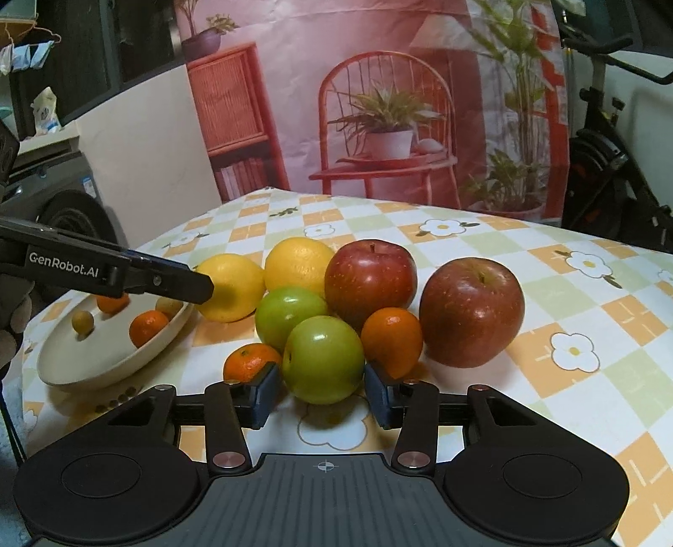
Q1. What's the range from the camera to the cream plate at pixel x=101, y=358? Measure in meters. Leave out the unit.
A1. 0.240

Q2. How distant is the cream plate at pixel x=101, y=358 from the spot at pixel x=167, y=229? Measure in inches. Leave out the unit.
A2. 45.1

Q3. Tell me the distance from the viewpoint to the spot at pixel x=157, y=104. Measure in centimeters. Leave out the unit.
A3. 94.1

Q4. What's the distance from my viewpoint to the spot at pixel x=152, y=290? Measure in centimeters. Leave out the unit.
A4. 15.6

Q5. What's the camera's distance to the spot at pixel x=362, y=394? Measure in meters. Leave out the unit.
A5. 0.173

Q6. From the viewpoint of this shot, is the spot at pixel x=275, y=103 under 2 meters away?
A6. Yep

